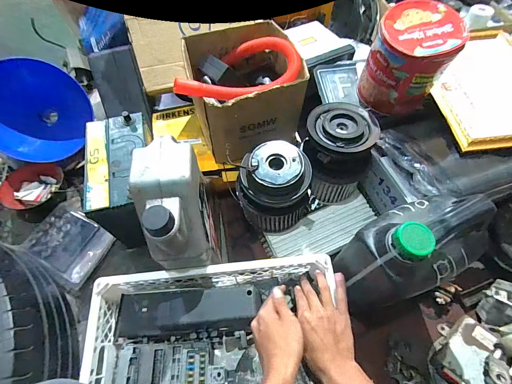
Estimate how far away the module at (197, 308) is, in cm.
54.2
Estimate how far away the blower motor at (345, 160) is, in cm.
63.9
